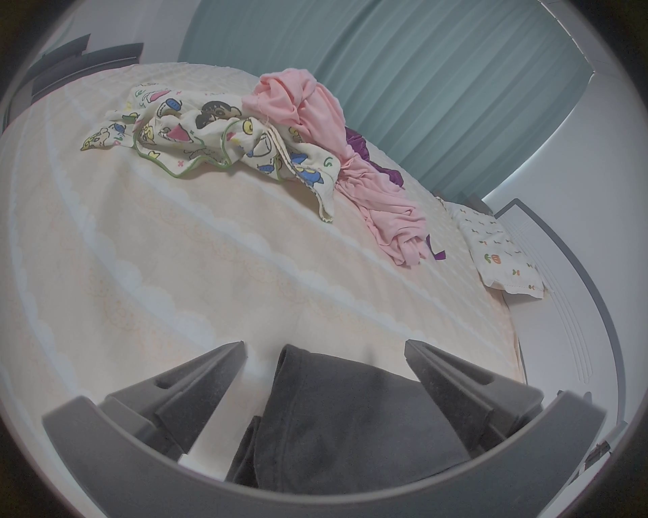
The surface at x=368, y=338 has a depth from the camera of 5.7in.
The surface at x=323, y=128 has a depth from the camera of 7.4in.
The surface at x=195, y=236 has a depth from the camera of 4.5in.
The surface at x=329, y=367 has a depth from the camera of 4.1in.
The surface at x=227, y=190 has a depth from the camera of 6.1in.
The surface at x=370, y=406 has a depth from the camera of 3.8in.
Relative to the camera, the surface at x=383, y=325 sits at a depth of 6.4in.
